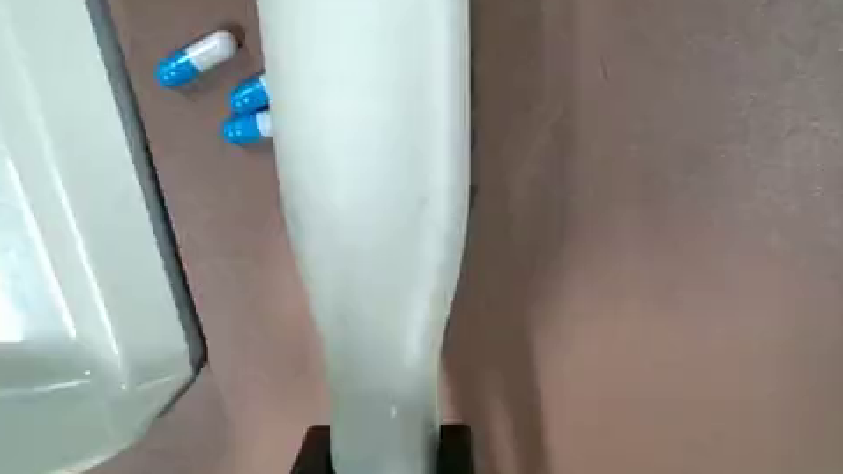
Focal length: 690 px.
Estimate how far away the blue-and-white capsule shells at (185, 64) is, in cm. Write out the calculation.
Real size ≈ 2.1 cm
Edges: (159, 78), (234, 40)
Size in pixels = √((234 - 159)² + (78 - 40)²) = 84 px
Distance = focal length × real size / size in pixels = 690 × 2.1 / 84 = 17.2 cm
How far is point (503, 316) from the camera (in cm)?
19.8
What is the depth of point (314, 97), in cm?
10.7
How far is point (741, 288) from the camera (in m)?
0.204
